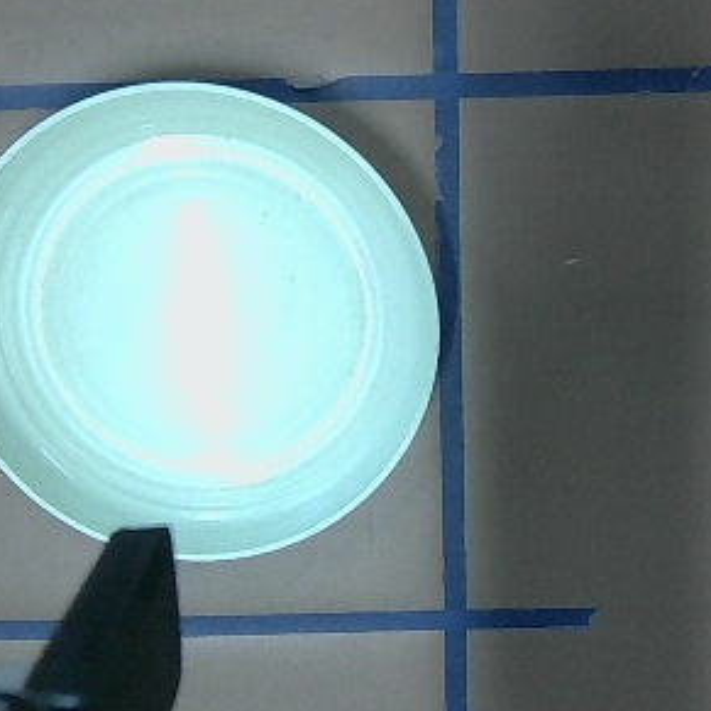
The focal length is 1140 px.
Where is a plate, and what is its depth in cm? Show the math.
Pixel: (189, 301)
Endpoints: (189, 84), (189, 558)
Size in the image = 558 - 84 = 474 px
Actual size ≈ 19.7 cm
Distance = focal length · actual size / size in the image = 1140 · 19.7 / 474 = 47.4 cm
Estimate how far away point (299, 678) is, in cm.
51.6
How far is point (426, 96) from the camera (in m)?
0.46
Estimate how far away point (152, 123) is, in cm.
44.3
